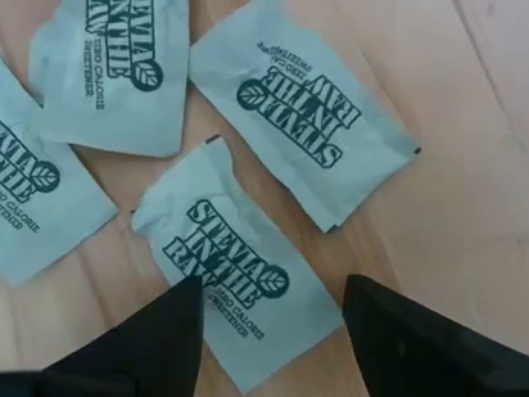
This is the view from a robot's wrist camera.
the green packet at (31, 203) left-right relation to gripper	left
Tool tip up/down in camera frame to the green-and-white Stevia packet at (271, 76)	up
Image-frame vertical shift to point the jaws at the green packet at (31, 203)	up
